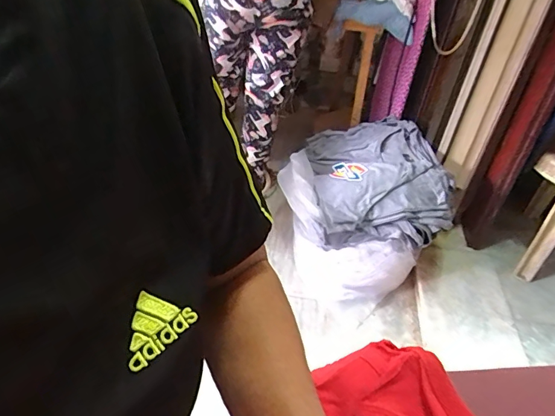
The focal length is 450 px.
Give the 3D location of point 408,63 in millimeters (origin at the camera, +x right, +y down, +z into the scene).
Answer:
(467, -518, 1624)

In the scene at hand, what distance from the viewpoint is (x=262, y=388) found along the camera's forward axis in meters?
0.274

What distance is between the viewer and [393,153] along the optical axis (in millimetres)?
1554

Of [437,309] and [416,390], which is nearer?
[416,390]

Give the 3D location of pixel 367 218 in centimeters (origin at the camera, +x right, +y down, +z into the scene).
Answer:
(26.6, 3.1, 134.7)

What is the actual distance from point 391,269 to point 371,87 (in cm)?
86.1

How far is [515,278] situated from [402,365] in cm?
157.0

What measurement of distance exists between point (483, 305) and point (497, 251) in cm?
39.2

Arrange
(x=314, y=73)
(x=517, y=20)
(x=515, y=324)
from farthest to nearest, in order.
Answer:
(x=314, y=73)
(x=515, y=324)
(x=517, y=20)

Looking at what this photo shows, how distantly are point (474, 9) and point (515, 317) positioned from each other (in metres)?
0.988

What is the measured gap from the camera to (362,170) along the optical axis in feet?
5.043

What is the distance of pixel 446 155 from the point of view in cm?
160.4

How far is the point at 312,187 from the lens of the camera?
1461mm

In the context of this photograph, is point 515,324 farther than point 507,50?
Yes

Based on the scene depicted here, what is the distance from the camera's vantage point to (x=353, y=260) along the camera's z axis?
1.473 m

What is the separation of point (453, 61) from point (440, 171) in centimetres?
35.1

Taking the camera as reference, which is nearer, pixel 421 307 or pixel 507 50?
pixel 507 50

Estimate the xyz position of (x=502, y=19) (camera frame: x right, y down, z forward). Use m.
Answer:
(0.614, -0.514, 1.238)

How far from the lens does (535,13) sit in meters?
1.164

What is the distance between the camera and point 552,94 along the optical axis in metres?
1.286

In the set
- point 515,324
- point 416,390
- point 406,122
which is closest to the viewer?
point 416,390

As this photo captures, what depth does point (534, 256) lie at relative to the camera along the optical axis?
1634 millimetres

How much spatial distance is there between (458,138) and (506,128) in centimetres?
17.3
